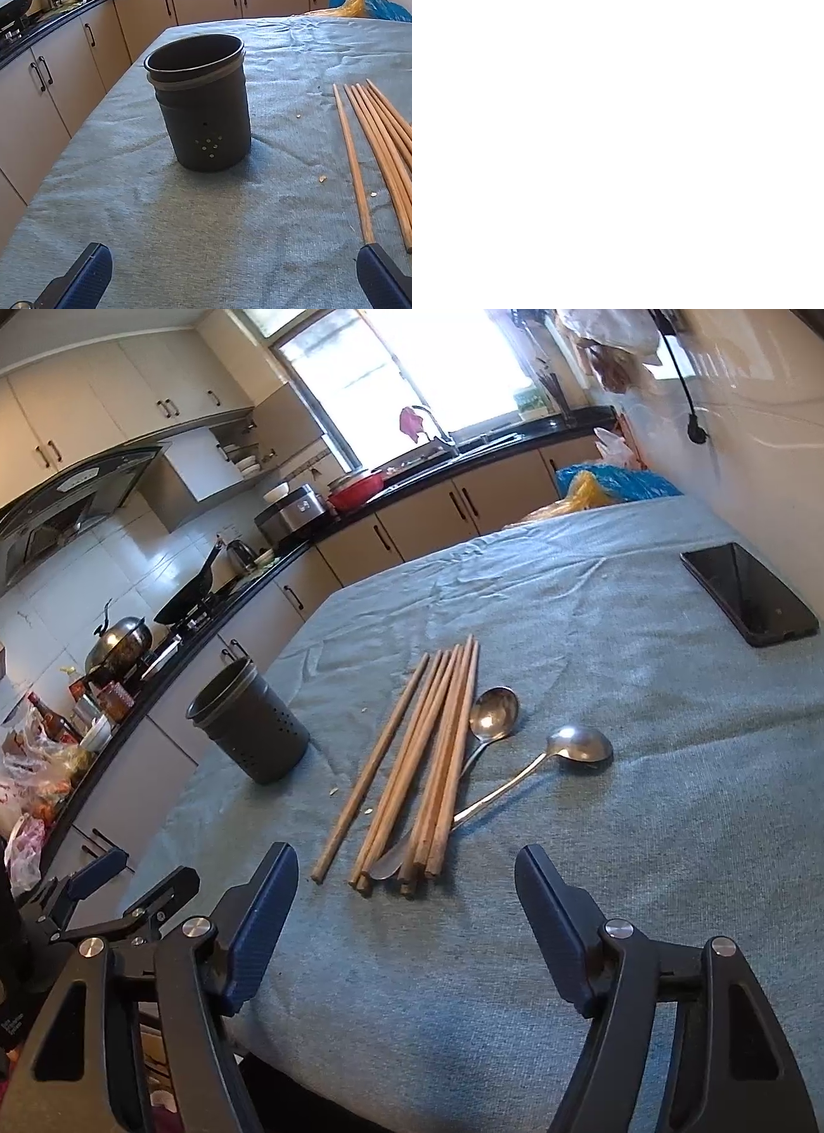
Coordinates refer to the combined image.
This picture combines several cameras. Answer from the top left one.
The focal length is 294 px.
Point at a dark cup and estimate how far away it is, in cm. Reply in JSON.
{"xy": [200, 108], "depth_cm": 22.1}
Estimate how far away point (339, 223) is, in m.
0.207
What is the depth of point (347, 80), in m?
0.368
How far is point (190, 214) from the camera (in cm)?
23.0
